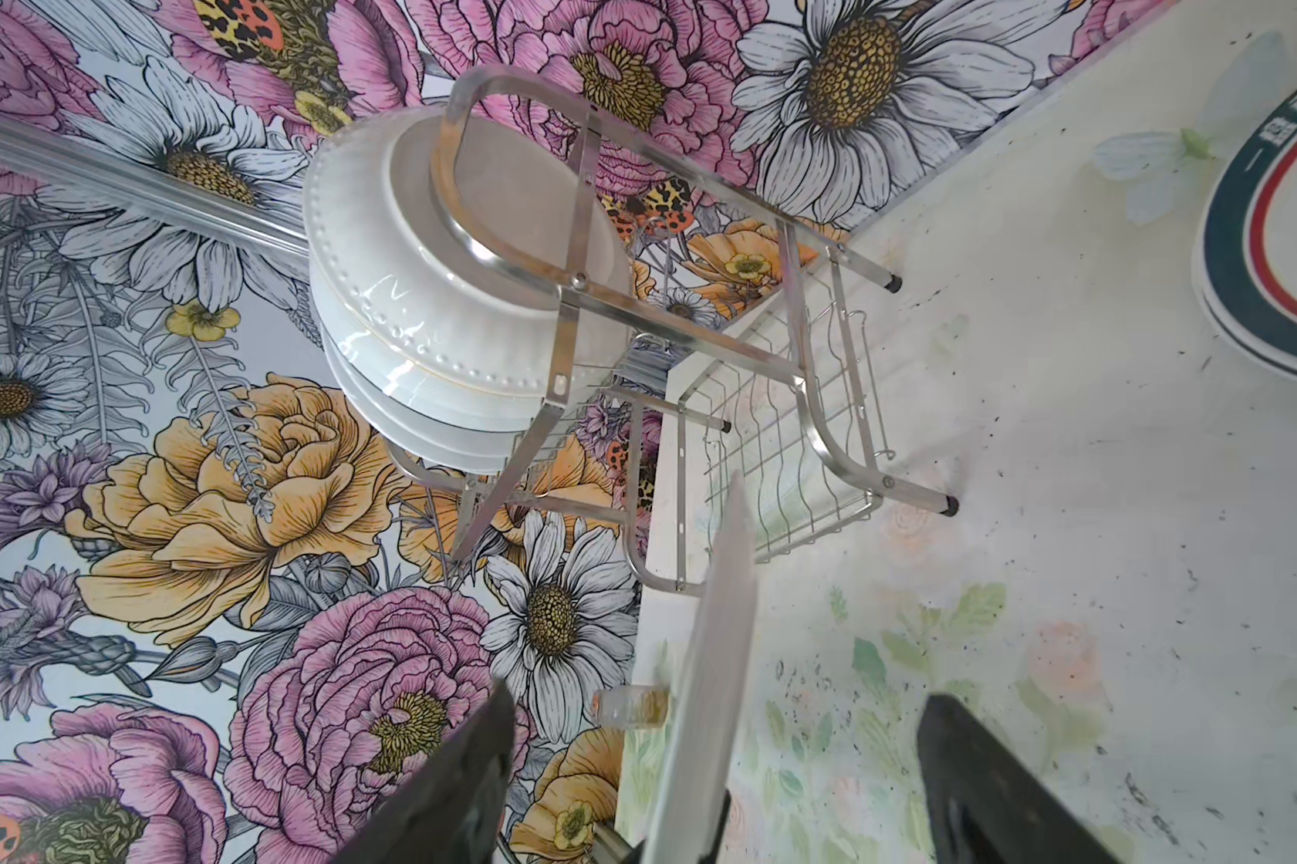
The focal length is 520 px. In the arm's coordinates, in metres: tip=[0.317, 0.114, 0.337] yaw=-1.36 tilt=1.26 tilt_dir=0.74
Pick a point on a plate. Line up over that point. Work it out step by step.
Plate: pixel (1289, 216)
Going straight down, the gripper lands at: (1271, 724)
Offset right in the picture ~ 0.099 m
Offset up in the picture ~ 0.231 m
Picture right, in the arm's axes = (cos(yaw), sin(yaw)) = (cos(-1.36), sin(-1.36)) = (0.209, -0.978)
Picture up, in the arm's axes = (-sin(yaw), cos(yaw)) = (0.978, 0.209)
Move = offset right * picture right + offset up * picture up = 0.099 * (0.209, -0.978) + 0.231 * (0.978, 0.209) = (0.247, -0.049) m
Goal = tip + move = (0.317, 0.114) + (0.247, -0.049) = (0.564, 0.065) m
Distance to move = sqrt(0.247**2 + (-0.049)**2) = 0.252 m
Lined up before the move (within 0.02 m)? 0.252 >= 0.02, so no
